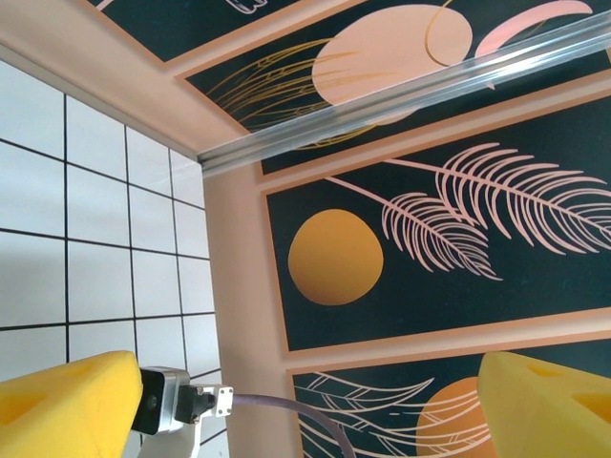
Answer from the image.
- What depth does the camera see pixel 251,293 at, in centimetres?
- 74.0 centimetres
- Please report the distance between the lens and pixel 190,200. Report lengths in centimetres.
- 70.1 centimetres
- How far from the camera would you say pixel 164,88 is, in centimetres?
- 57.9 centimetres
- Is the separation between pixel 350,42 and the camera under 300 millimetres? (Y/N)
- N
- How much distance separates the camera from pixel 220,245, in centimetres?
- 75.2 centimetres
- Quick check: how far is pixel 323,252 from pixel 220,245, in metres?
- 0.208 metres
